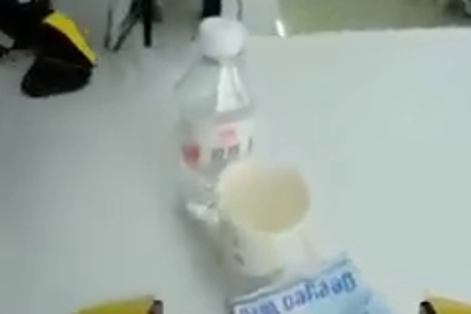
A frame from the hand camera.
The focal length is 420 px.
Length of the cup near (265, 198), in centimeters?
8.5 cm
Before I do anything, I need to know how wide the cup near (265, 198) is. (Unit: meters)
0.059 m
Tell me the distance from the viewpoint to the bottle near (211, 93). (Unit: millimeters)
291 mm
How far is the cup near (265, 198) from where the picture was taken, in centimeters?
29.2 cm
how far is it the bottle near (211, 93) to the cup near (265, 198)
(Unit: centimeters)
8.3 cm
